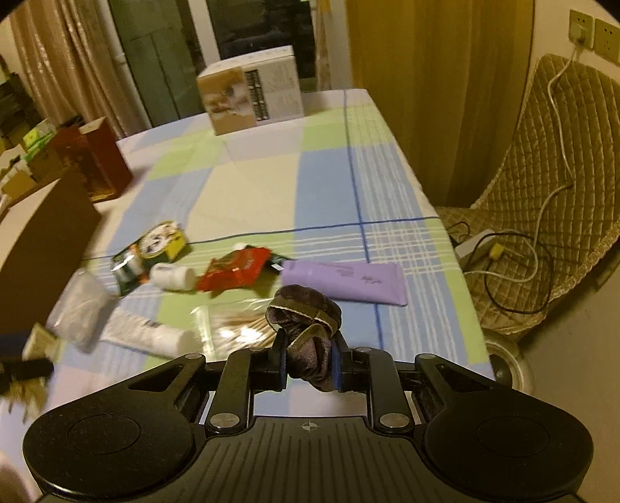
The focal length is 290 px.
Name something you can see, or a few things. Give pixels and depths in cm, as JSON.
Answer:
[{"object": "red-brown box", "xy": [97, 159], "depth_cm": 37.3}, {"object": "white printed carton", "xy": [252, 91], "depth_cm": 44.6}, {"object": "purple tube", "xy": [345, 281], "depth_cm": 24.0}, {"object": "dark bundled cloth", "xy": [306, 310], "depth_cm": 11.8}, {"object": "power strip", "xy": [477, 244], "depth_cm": 55.6}, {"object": "quilted chair", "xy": [543, 194], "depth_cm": 46.5}]

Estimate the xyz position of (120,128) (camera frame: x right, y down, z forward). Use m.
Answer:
(-0.978, -0.756, 1.194)

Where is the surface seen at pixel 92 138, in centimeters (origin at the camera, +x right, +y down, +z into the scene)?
(-35.0, -21.7, 35.0)

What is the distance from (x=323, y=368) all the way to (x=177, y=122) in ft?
2.329

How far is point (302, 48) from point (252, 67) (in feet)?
4.325

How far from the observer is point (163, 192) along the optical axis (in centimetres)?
40.8

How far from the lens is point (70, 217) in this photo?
0.332 meters

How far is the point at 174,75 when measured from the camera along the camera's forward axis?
171.3 centimetres

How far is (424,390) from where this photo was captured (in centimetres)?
7.4

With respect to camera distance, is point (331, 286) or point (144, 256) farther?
point (144, 256)

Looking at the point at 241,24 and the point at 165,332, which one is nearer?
the point at 165,332

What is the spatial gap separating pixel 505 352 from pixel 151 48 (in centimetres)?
233.8

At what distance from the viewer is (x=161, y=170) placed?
1.501 feet

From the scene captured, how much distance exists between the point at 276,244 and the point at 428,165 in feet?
2.065

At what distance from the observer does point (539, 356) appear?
56.9 centimetres

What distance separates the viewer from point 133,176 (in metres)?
0.472

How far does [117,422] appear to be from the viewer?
4.8cm

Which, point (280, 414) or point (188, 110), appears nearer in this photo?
point (280, 414)
